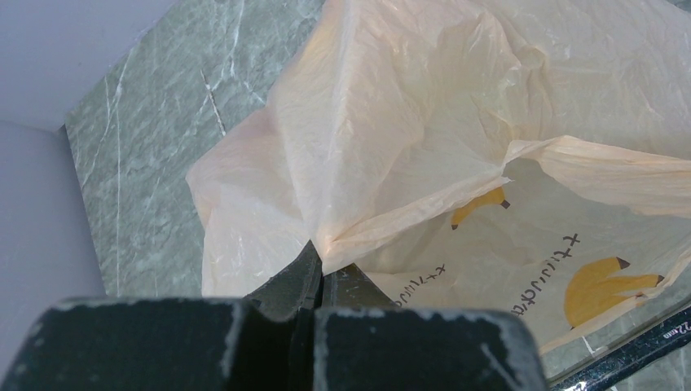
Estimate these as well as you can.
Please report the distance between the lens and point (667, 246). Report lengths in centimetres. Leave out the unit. 21
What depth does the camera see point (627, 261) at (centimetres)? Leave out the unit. 22
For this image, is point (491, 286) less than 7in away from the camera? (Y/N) N
